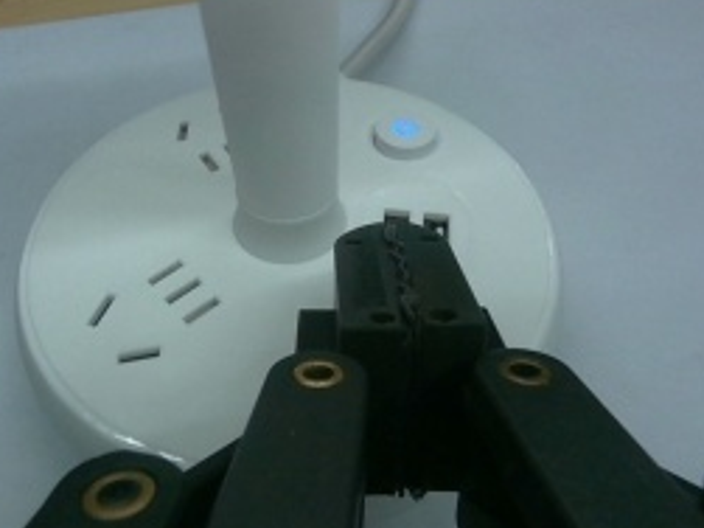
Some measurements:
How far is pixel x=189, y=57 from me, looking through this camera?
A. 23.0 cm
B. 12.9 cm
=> A
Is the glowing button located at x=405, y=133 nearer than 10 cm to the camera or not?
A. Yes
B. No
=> B
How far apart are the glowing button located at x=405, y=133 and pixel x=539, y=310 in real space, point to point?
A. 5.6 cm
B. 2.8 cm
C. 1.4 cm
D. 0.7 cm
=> A
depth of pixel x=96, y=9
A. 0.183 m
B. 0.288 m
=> B
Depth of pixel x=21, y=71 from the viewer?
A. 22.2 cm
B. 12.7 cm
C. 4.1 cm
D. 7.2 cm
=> A
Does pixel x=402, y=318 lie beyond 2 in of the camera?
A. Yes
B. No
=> A
